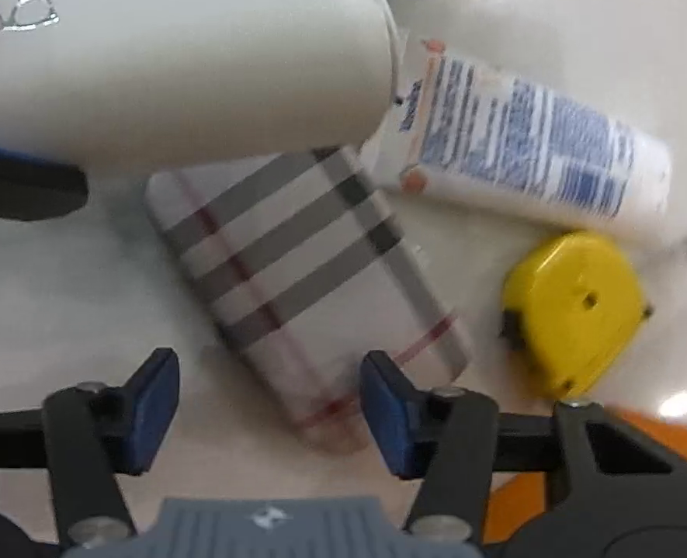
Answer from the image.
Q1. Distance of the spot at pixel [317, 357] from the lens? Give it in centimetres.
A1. 16.4

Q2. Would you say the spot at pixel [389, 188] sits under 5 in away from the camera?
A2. no

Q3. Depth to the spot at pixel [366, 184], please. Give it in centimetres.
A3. 16.9

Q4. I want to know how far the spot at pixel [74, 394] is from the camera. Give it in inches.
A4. 3.8

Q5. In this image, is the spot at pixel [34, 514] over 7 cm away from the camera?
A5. yes

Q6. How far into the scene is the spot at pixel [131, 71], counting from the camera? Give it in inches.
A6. 3.7

